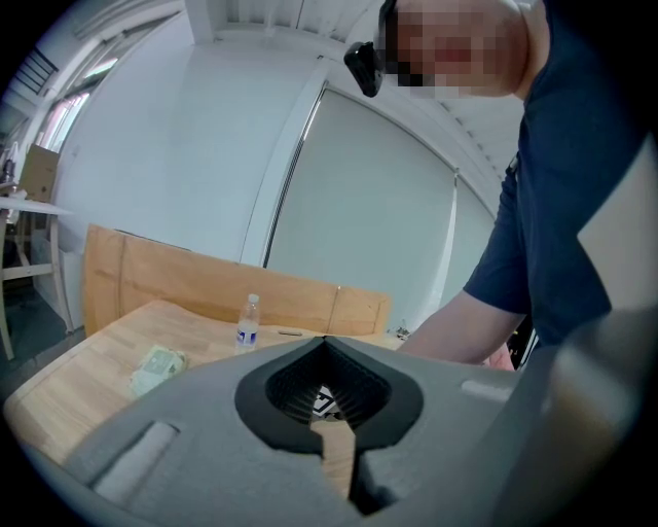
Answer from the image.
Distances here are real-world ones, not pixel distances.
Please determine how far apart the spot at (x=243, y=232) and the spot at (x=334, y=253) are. ~62.3 cm
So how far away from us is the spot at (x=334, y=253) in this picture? ~110.5 cm
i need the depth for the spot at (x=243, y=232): ~69.5 cm
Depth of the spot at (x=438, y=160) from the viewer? ~138.9 cm
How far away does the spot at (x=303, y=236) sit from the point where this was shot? ~102.3 cm
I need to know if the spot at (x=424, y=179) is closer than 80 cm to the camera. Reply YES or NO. NO
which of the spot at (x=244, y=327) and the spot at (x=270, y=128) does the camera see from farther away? the spot at (x=270, y=128)
